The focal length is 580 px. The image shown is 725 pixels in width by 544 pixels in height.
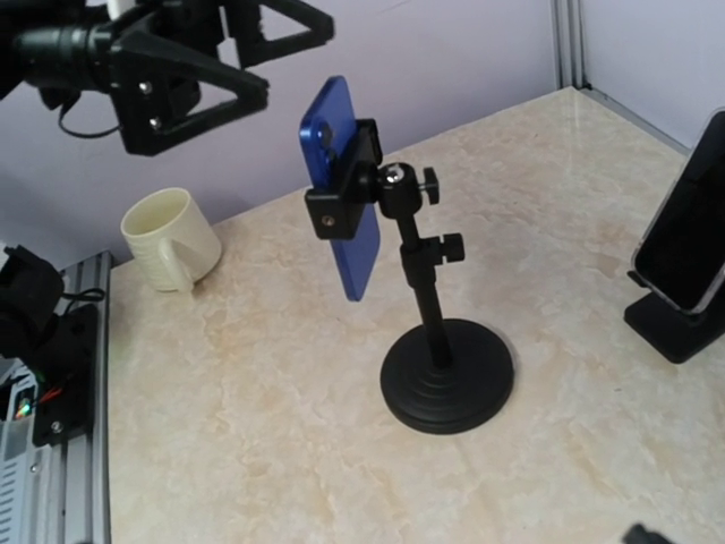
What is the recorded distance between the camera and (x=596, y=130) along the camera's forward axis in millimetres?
699

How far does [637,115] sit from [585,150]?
13.9cm

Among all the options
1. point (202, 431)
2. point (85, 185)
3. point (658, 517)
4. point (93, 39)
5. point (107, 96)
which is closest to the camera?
point (93, 39)

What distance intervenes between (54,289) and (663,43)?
742 millimetres

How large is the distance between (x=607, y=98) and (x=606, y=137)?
14.4 cm

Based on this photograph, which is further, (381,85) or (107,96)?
(381,85)

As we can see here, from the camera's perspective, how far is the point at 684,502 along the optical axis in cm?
35.3

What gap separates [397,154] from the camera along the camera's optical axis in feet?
2.54

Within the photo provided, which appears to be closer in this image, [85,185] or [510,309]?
[510,309]

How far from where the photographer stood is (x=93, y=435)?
1.746ft

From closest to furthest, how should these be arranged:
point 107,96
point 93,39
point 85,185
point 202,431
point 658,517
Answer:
1. point 93,39
2. point 658,517
3. point 202,431
4. point 107,96
5. point 85,185

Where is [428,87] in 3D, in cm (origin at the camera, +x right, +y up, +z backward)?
(10.1, 25.9, -78.9)

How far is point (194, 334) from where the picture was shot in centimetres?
60.7

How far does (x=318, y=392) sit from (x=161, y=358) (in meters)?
0.19

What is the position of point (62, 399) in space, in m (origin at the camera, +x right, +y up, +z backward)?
(-0.311, -0.135, -0.566)

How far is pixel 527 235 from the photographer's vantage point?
23.28 inches

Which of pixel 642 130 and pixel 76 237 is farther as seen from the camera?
pixel 76 237

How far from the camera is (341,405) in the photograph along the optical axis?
49.2cm

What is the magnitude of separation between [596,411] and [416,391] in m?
0.14

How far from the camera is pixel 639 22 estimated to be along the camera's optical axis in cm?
64.9

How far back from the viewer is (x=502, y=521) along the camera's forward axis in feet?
1.25

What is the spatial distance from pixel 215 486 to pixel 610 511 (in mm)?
309

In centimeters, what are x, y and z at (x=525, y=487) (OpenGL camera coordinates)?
(12.2, -15.6, -39.5)
